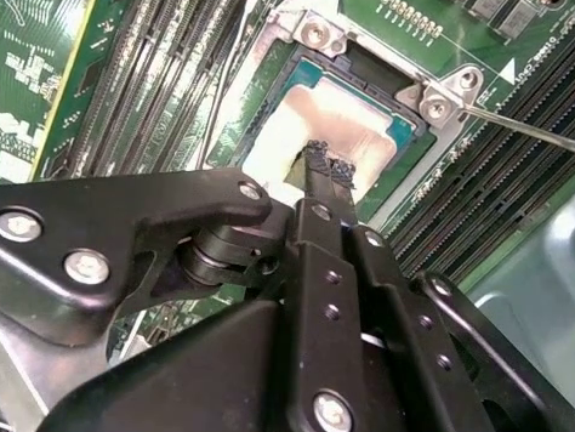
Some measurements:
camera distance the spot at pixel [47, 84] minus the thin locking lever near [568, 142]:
48 mm
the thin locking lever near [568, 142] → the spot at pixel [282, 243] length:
72 mm
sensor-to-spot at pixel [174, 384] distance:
62 mm
